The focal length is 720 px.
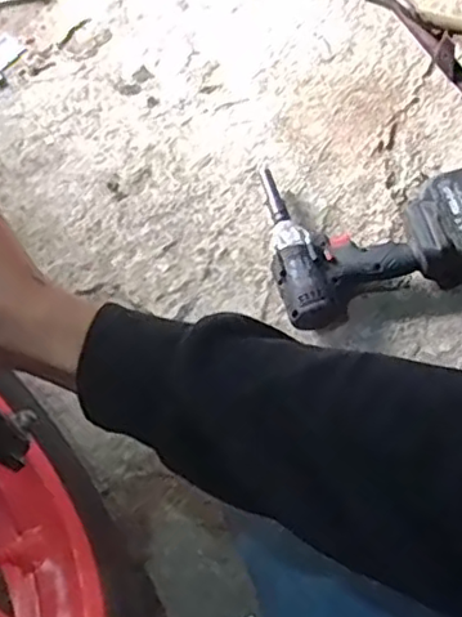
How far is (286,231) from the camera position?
815 mm

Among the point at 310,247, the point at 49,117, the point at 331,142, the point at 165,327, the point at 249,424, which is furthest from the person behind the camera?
the point at 49,117

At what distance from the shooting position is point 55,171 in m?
0.964

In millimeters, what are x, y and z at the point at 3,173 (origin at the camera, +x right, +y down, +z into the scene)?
(-292, -178, 981)

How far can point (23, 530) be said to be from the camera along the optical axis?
0.699 meters

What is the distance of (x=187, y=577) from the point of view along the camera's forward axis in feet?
2.494

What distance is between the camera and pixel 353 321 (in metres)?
0.825

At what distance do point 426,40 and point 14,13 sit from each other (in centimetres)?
62.0

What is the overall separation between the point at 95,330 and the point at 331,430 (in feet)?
0.393

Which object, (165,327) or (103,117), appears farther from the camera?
(103,117)

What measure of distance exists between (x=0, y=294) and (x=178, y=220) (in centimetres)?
56.5

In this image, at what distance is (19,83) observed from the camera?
1038 millimetres

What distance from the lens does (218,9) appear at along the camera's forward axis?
40.11 inches

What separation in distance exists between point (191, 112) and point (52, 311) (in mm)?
670

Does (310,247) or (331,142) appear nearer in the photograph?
(310,247)

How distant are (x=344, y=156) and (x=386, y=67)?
5.94 inches

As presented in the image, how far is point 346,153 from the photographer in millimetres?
902

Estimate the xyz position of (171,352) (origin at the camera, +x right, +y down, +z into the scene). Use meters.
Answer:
(-0.026, 0.020, 0.335)

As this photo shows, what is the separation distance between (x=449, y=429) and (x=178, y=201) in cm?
66.4

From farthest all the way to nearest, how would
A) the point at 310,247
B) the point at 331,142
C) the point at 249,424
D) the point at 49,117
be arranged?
the point at 49,117 > the point at 331,142 > the point at 310,247 > the point at 249,424

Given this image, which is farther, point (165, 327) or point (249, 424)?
point (165, 327)

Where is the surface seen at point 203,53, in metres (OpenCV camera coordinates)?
(-0.035, -0.353, 0.998)

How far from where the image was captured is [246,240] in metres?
0.880
